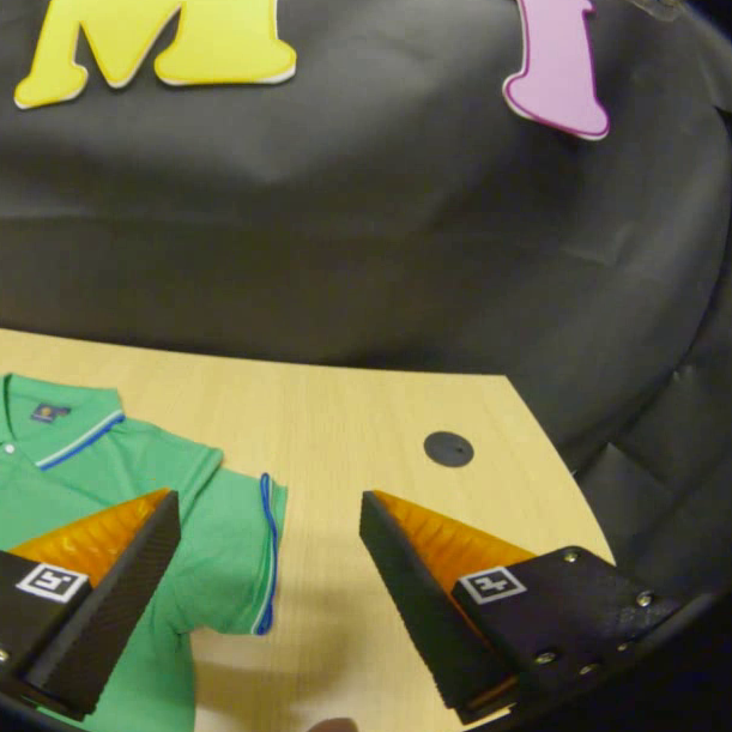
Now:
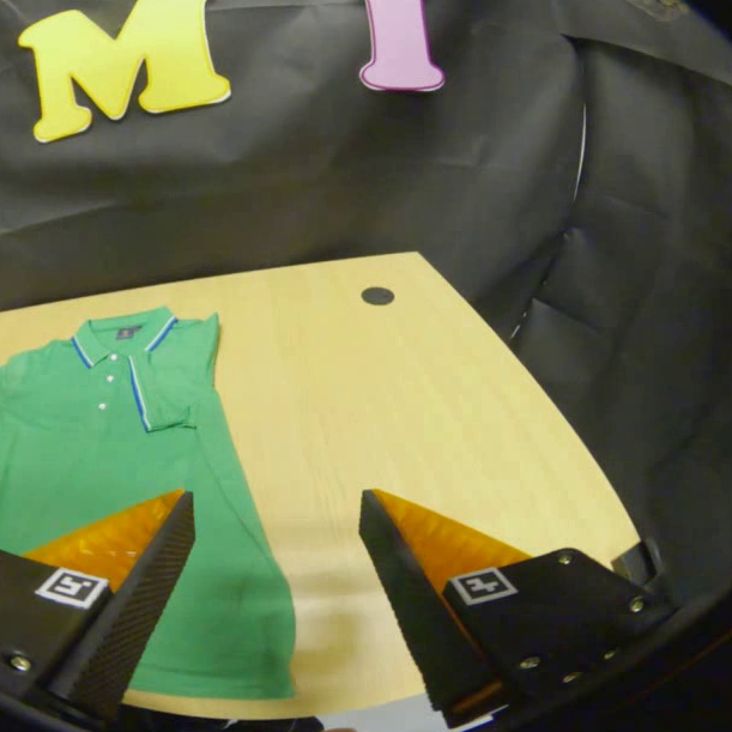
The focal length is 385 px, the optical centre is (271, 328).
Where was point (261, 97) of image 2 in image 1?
[345, 87]
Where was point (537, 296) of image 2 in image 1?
[615, 440]
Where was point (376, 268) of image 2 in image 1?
[450, 398]
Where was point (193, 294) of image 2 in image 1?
[165, 378]
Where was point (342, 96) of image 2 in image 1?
[472, 113]
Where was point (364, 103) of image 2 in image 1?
[500, 136]
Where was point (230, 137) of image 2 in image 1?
[280, 140]
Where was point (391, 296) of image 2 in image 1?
[468, 452]
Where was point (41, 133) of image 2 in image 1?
[22, 95]
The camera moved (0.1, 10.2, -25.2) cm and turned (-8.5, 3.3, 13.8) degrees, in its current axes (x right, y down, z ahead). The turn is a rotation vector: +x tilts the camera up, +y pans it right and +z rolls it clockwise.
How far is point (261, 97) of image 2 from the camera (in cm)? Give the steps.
Match in image 1: (345, 87)
Lens distortion: too large to triangulate
Depth by eye ≈ 51.3 cm
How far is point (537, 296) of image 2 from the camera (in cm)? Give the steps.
Match in image 1: (615, 440)
Lens distortion: too large to triangulate
Depth by eye ≈ 79.2 cm
